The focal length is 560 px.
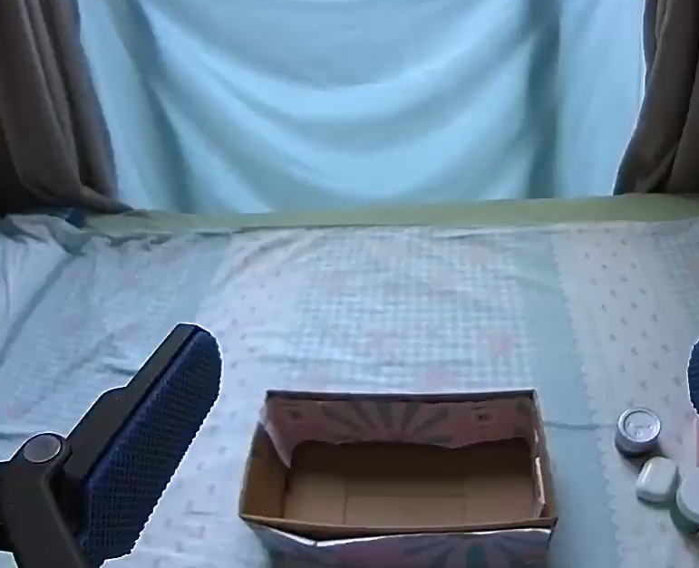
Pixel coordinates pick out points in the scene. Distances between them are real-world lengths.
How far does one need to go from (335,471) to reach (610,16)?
0.942 metres

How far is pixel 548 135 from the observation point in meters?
1.095

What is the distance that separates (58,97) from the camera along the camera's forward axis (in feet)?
3.636

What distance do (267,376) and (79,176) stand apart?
2.572 feet

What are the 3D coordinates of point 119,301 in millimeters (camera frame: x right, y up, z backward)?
(-454, -49, -1032)

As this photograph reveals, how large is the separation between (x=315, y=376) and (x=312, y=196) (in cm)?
56.1

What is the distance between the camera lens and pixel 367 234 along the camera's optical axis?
1059 millimetres

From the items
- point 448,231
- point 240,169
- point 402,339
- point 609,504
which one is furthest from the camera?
point 240,169

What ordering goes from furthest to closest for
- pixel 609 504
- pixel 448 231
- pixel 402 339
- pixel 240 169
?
pixel 240 169 > pixel 448 231 > pixel 402 339 > pixel 609 504

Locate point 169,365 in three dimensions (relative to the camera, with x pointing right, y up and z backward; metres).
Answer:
(-0.034, -0.016, -0.102)

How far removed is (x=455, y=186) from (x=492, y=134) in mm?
146

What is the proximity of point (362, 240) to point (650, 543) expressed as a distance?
72.3 cm

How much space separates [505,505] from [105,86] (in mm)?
1211

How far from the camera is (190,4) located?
1.042 meters

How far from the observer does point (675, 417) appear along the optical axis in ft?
2.073

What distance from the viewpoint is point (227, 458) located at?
737mm

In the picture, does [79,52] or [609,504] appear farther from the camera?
[79,52]

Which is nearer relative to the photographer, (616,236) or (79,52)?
(616,236)

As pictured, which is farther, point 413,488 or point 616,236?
point 616,236

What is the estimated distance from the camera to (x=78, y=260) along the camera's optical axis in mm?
1157

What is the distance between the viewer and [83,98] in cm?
116.3

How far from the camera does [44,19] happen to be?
3.307 feet

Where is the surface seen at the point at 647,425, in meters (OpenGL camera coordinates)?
(0.369, -0.198, -0.629)
